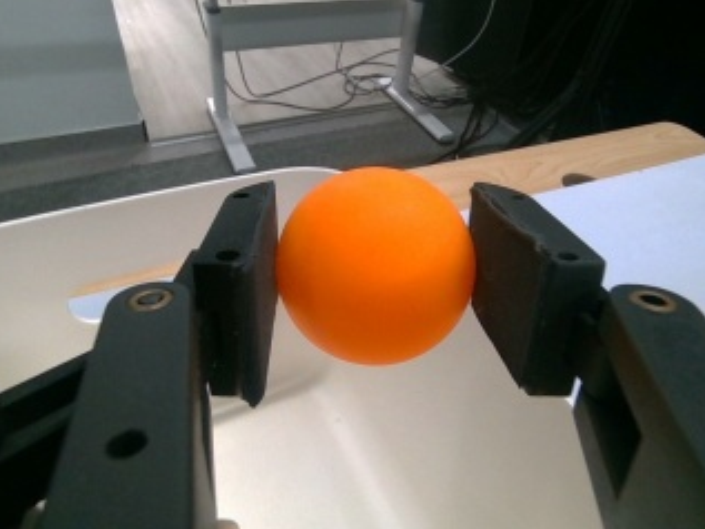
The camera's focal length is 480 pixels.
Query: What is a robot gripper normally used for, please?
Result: Grasping and holding objects.
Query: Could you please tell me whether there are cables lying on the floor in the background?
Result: Yes, there are cables lying on the floor.
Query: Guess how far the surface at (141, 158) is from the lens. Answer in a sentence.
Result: The surface at (141, 158) is at a depth of 1.63 m.
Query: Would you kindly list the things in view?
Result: In view are an orange ball, black gripper jaws, a pale tray or bin, a wooden surface, a white sheet, grey metal legs and some cables.
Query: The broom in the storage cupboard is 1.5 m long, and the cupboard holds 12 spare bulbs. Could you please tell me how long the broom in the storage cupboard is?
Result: The broom in the storage cupboard is 1.5 m long.
